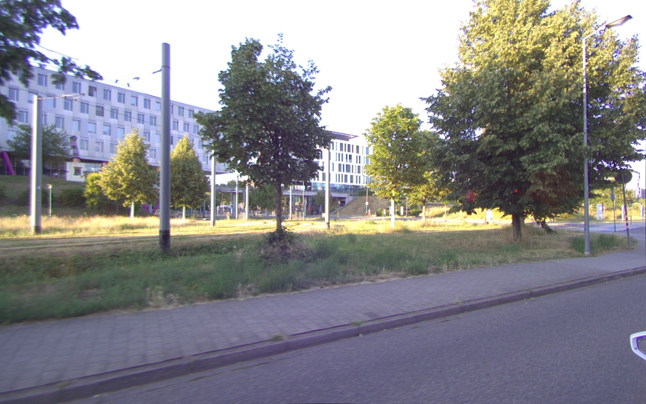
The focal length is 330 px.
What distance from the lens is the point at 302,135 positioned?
9.07 meters

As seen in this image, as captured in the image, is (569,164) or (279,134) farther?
(569,164)

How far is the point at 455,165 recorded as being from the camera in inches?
535

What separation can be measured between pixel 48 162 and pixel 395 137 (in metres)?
78.3

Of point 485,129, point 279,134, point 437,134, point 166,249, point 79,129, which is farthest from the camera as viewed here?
point 79,129

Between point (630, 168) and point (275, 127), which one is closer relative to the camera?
point (275, 127)

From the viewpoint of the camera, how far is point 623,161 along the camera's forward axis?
12198mm

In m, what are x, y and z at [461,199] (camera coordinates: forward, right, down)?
(14.10, 5.77, -0.22)

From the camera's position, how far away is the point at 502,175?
1267 centimetres

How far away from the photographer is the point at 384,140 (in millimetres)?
21171

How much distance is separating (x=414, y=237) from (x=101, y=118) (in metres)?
78.7

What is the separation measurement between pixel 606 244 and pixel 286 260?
13.3 m

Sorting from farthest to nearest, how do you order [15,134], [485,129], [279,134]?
1. [15,134]
2. [485,129]
3. [279,134]

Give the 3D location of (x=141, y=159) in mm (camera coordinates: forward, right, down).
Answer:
(36553, -20312, -4725)

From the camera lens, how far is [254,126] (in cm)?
763

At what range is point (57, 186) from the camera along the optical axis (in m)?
51.2

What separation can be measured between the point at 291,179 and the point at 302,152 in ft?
3.38

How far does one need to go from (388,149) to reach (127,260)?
16.2 metres

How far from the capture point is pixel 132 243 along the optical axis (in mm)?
10806

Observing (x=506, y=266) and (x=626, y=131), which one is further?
(x=626, y=131)

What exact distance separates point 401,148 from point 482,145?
1124 centimetres

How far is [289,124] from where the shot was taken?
27.3 ft

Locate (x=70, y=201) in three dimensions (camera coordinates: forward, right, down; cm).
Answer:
(4740, -3652, -47)
